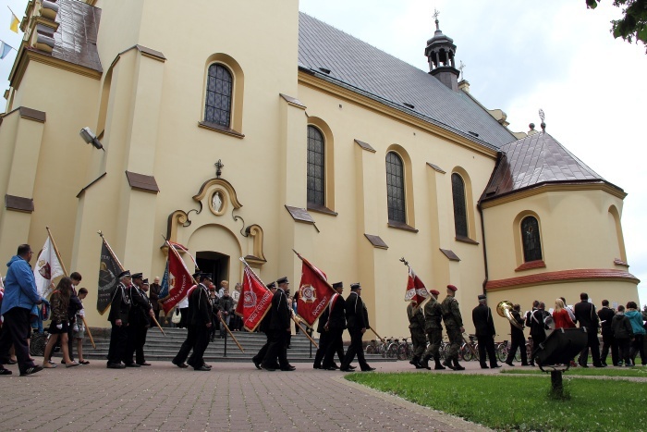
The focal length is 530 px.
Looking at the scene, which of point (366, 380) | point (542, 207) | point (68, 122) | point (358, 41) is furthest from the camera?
point (358, 41)

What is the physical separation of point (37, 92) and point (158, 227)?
653cm

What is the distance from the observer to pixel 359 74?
1048 inches

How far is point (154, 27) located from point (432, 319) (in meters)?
12.5

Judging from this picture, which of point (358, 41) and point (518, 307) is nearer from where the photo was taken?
point (518, 307)

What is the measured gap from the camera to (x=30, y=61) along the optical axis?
17.5 meters

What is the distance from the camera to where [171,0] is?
57.5 ft

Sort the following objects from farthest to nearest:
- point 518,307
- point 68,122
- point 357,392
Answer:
point 68,122
point 518,307
point 357,392

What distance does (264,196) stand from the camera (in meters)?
18.1

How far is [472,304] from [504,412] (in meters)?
22.6

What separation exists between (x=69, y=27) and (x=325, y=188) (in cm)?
1175

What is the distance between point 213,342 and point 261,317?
3.31 meters

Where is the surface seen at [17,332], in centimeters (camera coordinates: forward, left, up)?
(757, 440, -167)

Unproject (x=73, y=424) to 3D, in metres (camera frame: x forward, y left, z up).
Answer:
(4.28, 2.03, -1.69)

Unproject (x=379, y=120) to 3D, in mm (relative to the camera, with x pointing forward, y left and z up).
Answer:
(24812, -2631, 4479)

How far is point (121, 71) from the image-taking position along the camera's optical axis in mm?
16062

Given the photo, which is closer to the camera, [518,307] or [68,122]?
[518,307]

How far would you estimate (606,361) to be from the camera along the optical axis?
50.8ft

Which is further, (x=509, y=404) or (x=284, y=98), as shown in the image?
(x=284, y=98)

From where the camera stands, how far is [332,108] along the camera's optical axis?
22781mm

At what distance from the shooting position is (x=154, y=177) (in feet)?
52.2

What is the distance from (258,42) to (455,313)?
1271cm

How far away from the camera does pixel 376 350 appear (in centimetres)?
1812
